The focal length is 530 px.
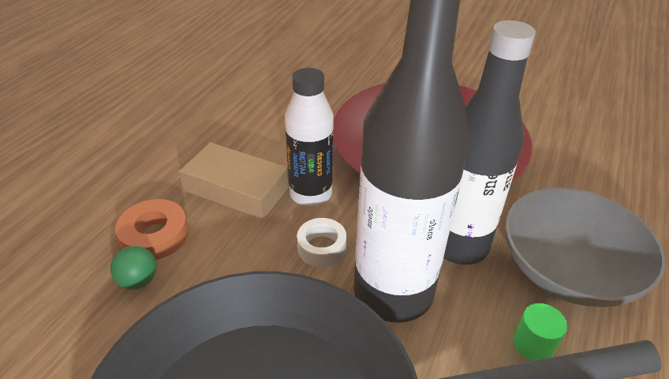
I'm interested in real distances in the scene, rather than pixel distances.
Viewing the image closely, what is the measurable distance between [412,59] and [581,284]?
30.5cm

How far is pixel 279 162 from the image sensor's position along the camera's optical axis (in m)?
0.64

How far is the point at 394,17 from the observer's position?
3.067 feet

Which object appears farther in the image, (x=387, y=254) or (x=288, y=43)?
(x=288, y=43)

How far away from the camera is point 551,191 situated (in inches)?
21.36

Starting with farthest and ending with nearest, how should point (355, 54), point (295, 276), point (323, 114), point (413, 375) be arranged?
point (355, 54), point (323, 114), point (295, 276), point (413, 375)

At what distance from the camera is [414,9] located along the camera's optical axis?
311 millimetres

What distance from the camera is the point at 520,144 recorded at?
43.7 cm

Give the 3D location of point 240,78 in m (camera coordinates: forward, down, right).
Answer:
(0.777, -0.162, -0.138)

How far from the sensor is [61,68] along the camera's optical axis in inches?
31.17

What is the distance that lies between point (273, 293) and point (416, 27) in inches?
10.04

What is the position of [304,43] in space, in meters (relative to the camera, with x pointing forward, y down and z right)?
(0.861, -0.237, -0.048)

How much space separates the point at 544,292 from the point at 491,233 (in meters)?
0.07

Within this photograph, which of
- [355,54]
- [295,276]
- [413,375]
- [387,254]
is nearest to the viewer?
[413,375]

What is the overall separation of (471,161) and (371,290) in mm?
137

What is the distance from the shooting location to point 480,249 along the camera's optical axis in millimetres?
511

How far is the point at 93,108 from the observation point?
0.71 metres

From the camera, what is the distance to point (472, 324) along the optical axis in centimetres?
47.3

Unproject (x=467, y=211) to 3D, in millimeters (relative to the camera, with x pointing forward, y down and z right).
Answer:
(476, 19, 119)

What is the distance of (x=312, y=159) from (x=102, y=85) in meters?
0.40

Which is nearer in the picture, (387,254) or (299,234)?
(387,254)

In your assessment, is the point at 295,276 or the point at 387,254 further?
the point at 295,276

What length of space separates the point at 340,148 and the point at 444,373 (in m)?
0.28
